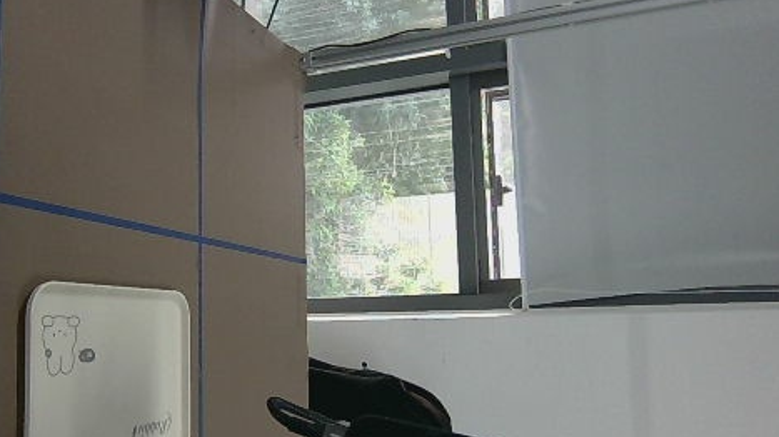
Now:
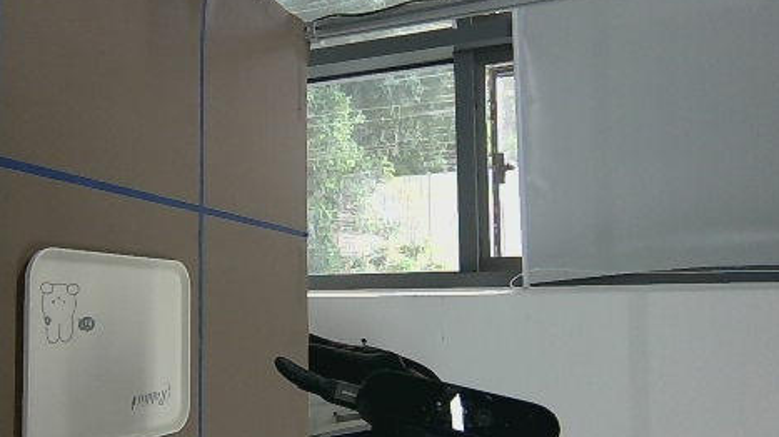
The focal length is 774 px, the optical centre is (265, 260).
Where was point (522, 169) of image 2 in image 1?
[519, 192]
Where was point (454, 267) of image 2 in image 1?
[454, 289]
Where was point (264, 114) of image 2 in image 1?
[261, 143]
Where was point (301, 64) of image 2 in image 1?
[297, 93]
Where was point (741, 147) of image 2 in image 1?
[736, 168]
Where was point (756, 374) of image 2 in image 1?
[756, 394]
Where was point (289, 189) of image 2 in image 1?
[287, 216]
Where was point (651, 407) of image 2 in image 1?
[652, 428]
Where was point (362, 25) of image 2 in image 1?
[358, 55]
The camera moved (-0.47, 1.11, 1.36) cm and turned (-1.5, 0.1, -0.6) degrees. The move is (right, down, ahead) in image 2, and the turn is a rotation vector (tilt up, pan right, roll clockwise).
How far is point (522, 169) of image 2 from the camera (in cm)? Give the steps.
Same point in image 1: (519, 192)
Lens distortion: small
Without the rotation = (519, 192) rotated by (1.5, -0.1, 0.6) degrees = (519, 174)
Parallax in y = 174 - 169 = 5 px, too small to triangulate
Estimated depth ~ 247.6 cm
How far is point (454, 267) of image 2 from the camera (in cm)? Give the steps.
Same point in image 1: (454, 289)
Lens distortion: small
Without the rotation = (454, 289) rotated by (1.5, -0.1, 0.6) degrees = (452, 271)
Parallax in y = 271 - 267 = 4 px, too small to triangulate
Estimated depth ~ 273.9 cm
